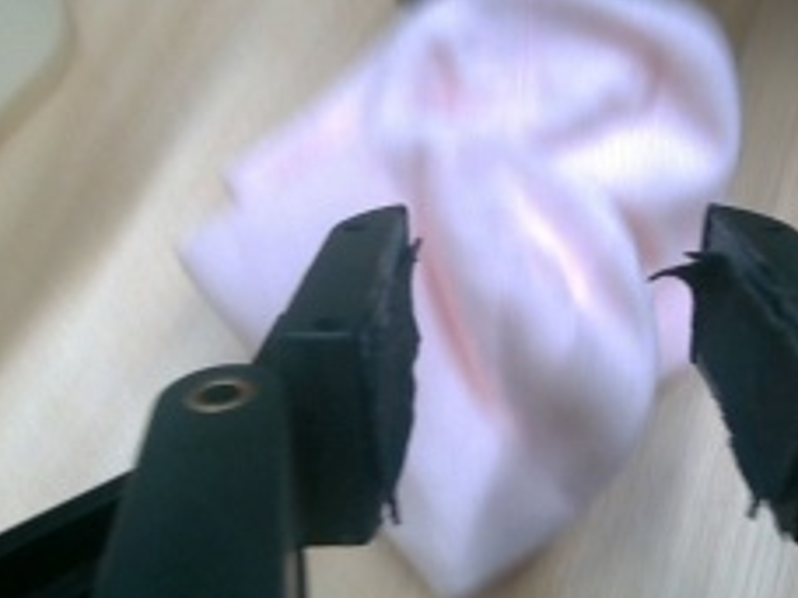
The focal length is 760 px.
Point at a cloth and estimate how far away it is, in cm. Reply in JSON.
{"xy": [530, 295], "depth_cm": 13.4}
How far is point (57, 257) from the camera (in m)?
0.172
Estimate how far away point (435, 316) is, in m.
0.135
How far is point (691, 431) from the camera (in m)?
0.160
